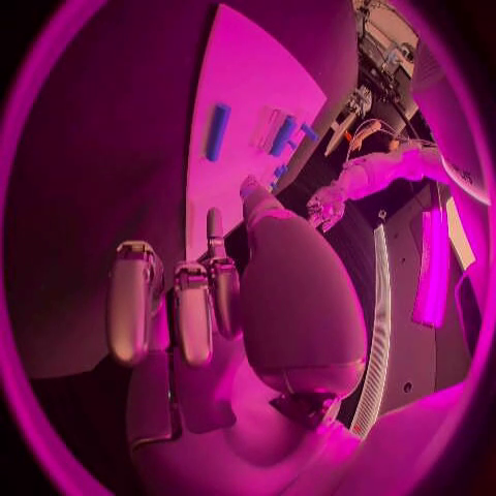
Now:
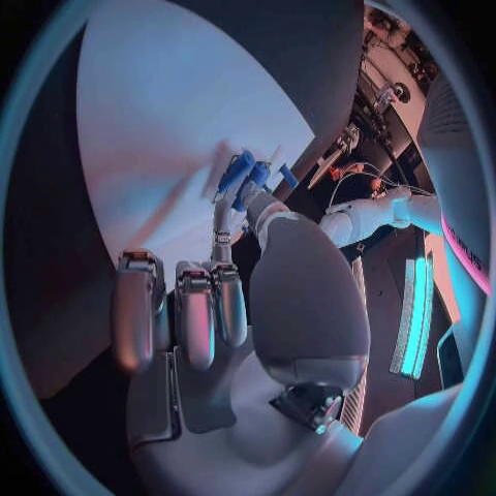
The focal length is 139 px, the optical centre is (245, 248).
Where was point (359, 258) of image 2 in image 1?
[381, 226]
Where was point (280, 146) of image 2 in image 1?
[299, 106]
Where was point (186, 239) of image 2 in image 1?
[232, 183]
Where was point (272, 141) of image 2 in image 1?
[293, 101]
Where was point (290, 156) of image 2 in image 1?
[308, 116]
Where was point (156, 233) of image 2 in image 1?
[215, 169]
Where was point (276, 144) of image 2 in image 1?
[296, 104]
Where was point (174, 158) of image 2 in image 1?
[236, 109]
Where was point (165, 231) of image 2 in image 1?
[221, 170]
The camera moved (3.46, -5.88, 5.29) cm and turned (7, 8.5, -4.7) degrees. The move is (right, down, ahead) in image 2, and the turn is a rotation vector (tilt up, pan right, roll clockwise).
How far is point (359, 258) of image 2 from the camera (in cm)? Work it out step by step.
Match in image 1: (381, 226)
Lens distortion: too large to triangulate
Depth by eye ~ 240.7 cm
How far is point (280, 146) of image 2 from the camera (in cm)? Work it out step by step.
Match in image 1: (299, 106)
Lens distortion: too large to triangulate
Depth by eye ~ 20.0 cm
